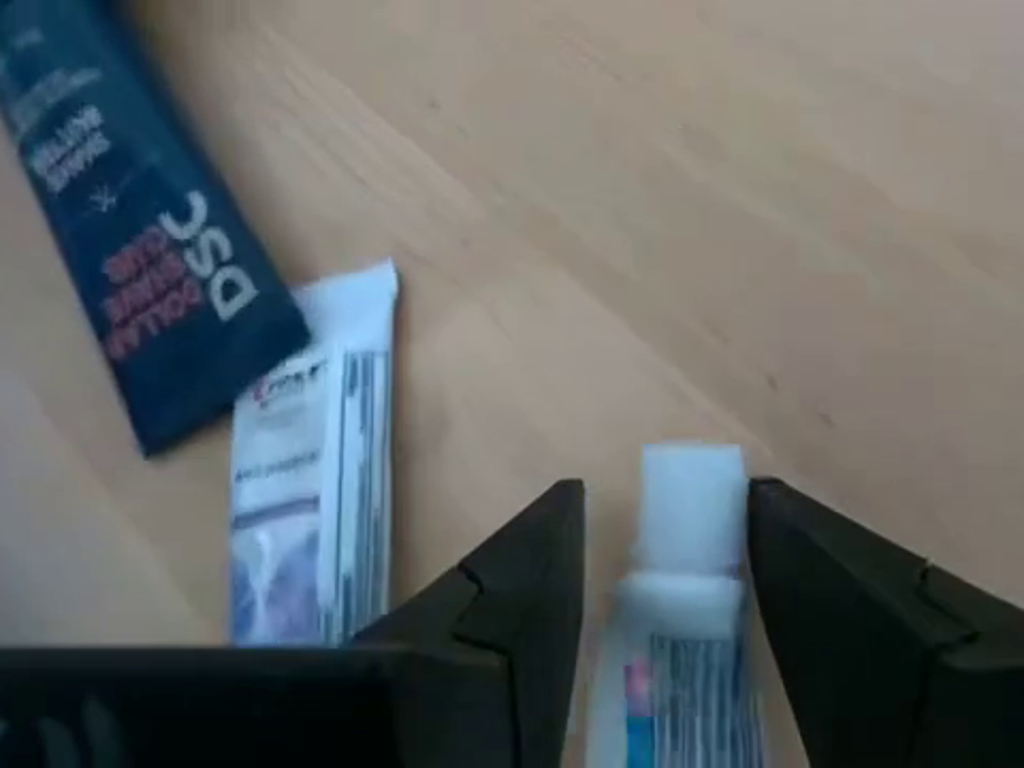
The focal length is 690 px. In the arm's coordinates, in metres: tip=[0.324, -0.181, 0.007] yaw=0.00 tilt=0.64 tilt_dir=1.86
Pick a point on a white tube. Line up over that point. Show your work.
White tube: at (683, 619)
Spot straight below the gripper: (666, 507)
Offset right in the picture ≈ 0.002 m
Offset up in the picture ≈ -0.018 m
Picture right, in the arm's axes = (cos(yaw), sin(yaw)) = (cos(0.00), sin(0.00)) = (1.000, 0.000)
Picture up, in the arm's axes = (-sin(yaw), cos(yaw)) = (0.000, 1.000)
Move = offset right × picture right + offset up × picture up = 0.002 × (1.000, 0.000) + (-0.018) × (0.000, 1.000) = (0.002, -0.018) m
Target = tip + move = (0.324, -0.181) + (0.002, -0.018) = (0.326, -0.199) m
Length of the move = √(0.002² + (-0.018)²) = 0.018 m
Lined up before moving (within 0.02 m)? 0.018 < 0.02, so yes
